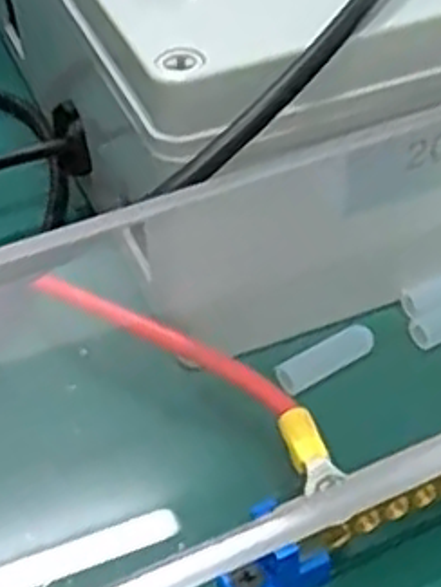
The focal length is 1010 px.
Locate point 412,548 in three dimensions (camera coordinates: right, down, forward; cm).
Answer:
(4.7, 6.3, 25.1)

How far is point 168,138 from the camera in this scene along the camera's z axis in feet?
0.765

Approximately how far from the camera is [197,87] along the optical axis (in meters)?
0.227

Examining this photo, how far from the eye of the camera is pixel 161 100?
0.229 meters

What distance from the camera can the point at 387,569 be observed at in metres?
0.246

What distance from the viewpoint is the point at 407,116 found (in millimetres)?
255

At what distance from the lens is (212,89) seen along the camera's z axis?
0.747ft

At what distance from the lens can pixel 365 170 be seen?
10.23 inches

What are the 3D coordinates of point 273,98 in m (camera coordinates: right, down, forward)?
(0.012, -0.043, 0.220)

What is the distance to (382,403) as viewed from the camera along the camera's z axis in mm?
314

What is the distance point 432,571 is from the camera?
0.246m

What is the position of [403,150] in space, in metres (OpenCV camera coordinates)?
(0.048, -0.037, 0.262)
